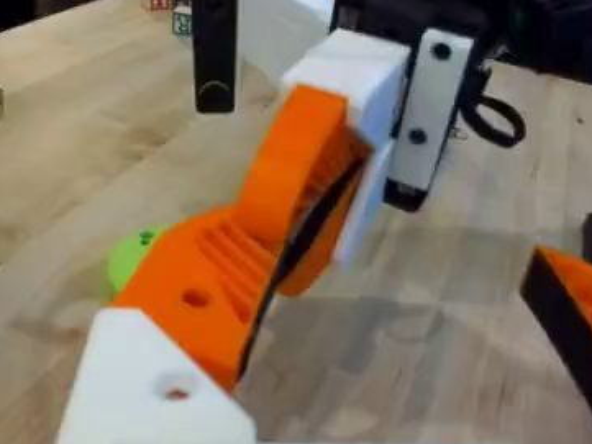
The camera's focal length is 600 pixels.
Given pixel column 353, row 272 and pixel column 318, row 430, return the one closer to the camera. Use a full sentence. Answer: Between pixel column 353, row 272 and pixel column 318, row 430, the one more in the foreground is pixel column 318, row 430.
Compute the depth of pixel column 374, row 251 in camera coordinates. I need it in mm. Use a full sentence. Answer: The camera sees pixel column 374, row 251 at a depth of 483 mm.
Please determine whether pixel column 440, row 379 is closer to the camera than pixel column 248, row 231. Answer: no
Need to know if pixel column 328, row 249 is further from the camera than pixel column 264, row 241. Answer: yes
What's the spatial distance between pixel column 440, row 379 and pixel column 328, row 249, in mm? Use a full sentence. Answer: The segment joining pixel column 440, row 379 and pixel column 328, row 249 has a length of 176 mm.
